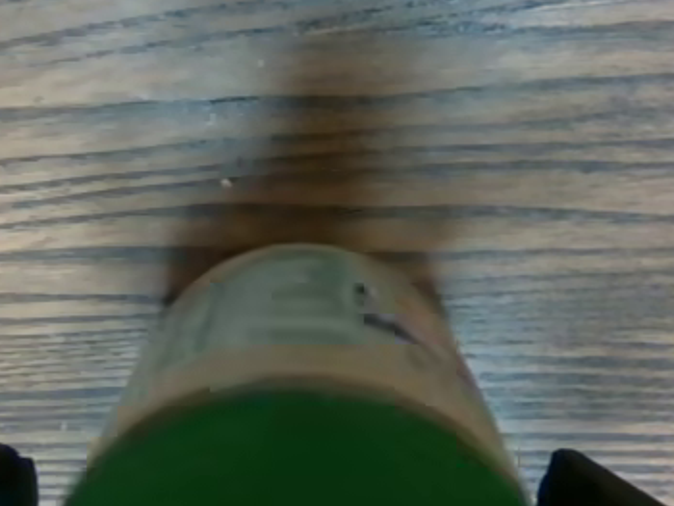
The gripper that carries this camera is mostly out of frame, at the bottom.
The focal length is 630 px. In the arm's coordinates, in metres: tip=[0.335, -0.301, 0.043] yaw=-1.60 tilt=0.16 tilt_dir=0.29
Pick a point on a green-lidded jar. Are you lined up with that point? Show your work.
Green-lidded jar: pixel (299, 480)
Going straight down, the gripper lands at: (280, 348)
Offset right in the image ≈ 0.004 m
Offset up in the image ≈ 0.019 m (measured in the arm's xy plane; from this camera angle, the point appears below the landing spot)
Image right, in the arm's axes = (cos(yaw), sin(yaw)) = (cos(-1.60), sin(-1.60)) = (-0.029, -1.000)
Image up, in the arm's axes = (-sin(yaw), cos(yaw)) = (1.000, -0.029)
Move = offset right × image right + offset up × image up = 0.004 × (-0.029, -1.000) + 0.019 × (1.000, -0.029) = (0.019, -0.005) m
New position = tip + move = (0.335, -0.301) + (0.019, -0.005) = (0.354, -0.306) m
Distance to move = √(0.019² + (-0.005)²) = 0.01965 m
Lined up (within 0.02 m)? 0.01965 < 0.02, so yes
